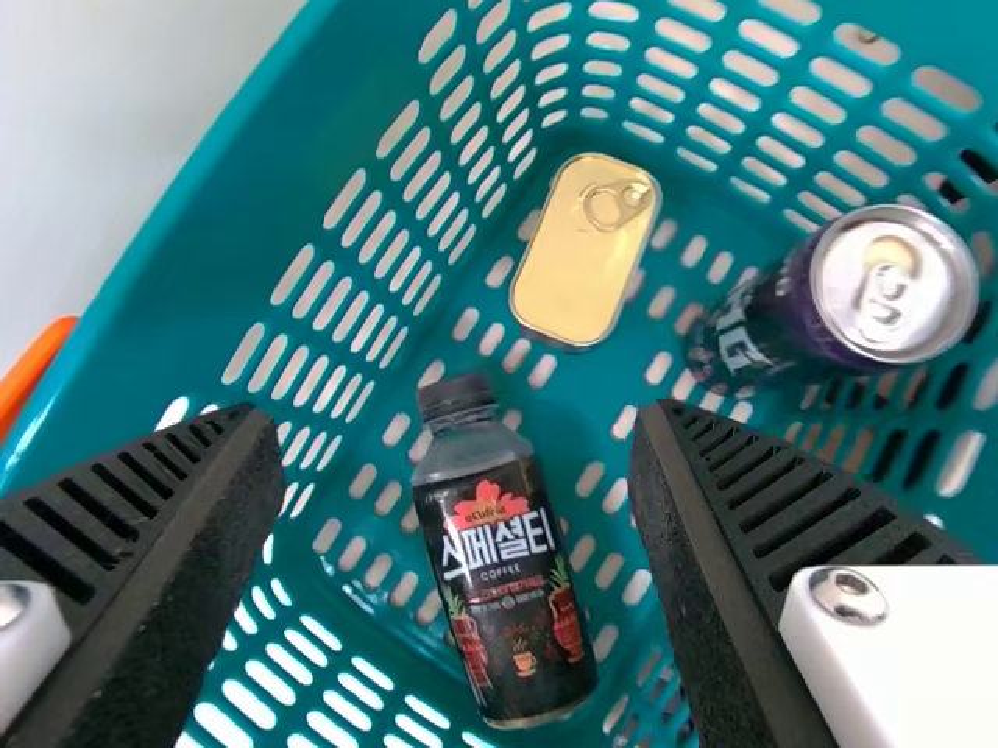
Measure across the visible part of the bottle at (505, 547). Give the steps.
True span ≈ 5.9 cm
Endpoints: (433, 569), (555, 533)
Span in pixels = √((555 − 433)² + (569 − 533)²) = 127 px
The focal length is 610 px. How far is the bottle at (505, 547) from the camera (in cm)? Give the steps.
Distance = focal length × true span / span in pixels = 610 × 5.9 / 127 = 28.3 cm
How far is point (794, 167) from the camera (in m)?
0.306
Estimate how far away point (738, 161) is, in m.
0.325
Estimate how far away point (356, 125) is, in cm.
20.6
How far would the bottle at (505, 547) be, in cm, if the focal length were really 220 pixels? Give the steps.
Distance = focal length × true span / span in pixels = 220 × 5.9 / 127 = 10.2 cm
